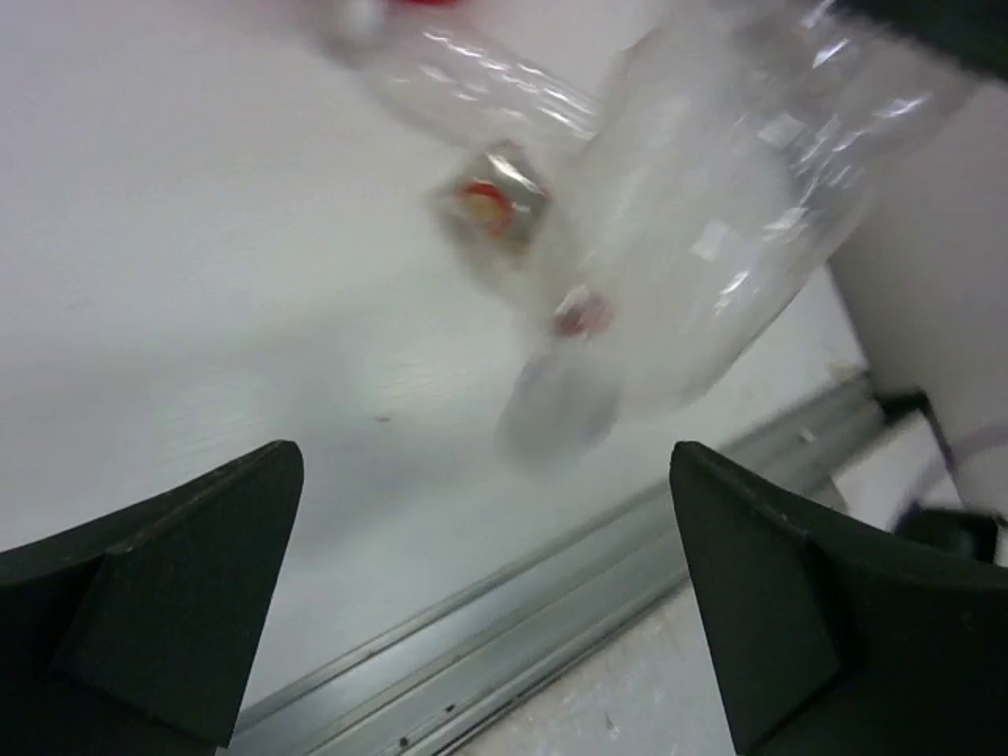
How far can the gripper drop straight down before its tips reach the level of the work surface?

The fingertips are 225 mm off the work surface.

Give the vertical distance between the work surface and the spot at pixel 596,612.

The spot at pixel 596,612 is 0 mm above the work surface.

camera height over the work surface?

The camera is 357 mm above the work surface.

